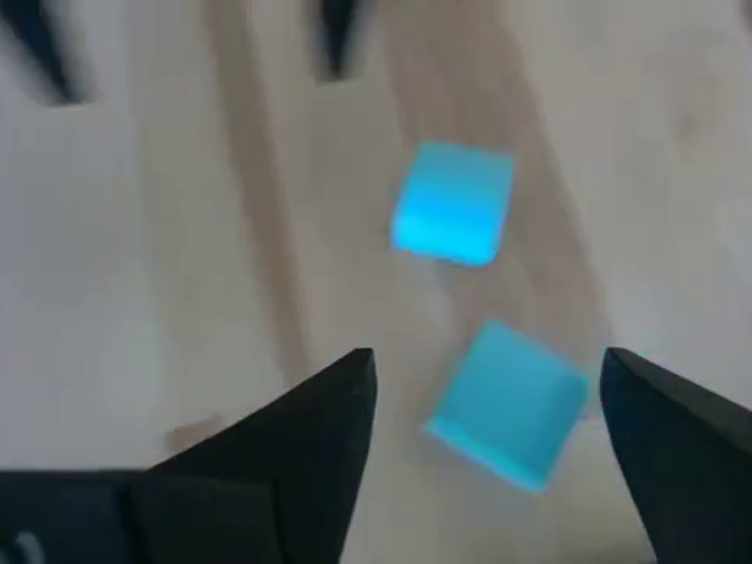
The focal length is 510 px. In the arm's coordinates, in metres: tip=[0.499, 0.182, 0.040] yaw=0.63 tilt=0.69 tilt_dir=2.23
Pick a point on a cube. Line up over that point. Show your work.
Cube: pixel (508, 400)
Spot straight below the gripper: (487, 380)
Offset right in the picture ≈ 0.006 m
Offset up in the picture ≈ -0.004 m
Picture right, in the arm's axes = (cos(yaw), sin(yaw)) = (cos(0.63), sin(0.63)) = (0.808, 0.589)
Picture up, in the arm's axes = (-sin(yaw), cos(yaw)) = (-0.589, 0.808)
Move = offset right × picture right + offset up × picture up = 0.006 × (0.808, 0.589) + (-0.004) × (-0.589, 0.808) = (0.007, 0.000) m
New position = tip + move = (0.499, 0.182) + (0.007, 0.000) = (0.506, 0.182) m
Distance to move = √(0.007² + 0.000²) = 0.007 m
Already lined up (within 0.02 m)? 0.007 < 0.02, so yes
